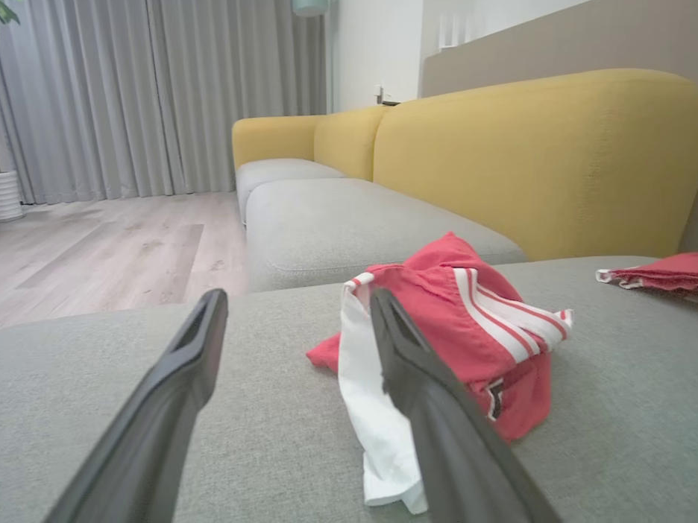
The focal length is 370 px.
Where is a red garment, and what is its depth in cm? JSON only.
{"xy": [493, 335], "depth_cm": 21.3}
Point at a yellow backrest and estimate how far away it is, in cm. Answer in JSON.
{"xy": [562, 156], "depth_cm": 71.4}
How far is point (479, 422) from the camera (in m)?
0.06
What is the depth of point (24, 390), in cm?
30.6
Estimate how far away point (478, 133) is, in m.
0.96
